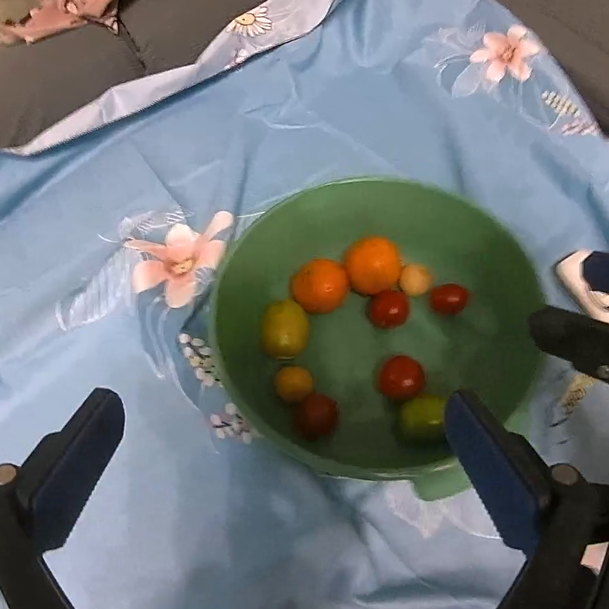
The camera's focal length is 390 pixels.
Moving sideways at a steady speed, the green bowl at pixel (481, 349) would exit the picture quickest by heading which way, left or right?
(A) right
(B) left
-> A
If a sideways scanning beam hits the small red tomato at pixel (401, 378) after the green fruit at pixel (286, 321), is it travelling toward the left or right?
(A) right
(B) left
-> A
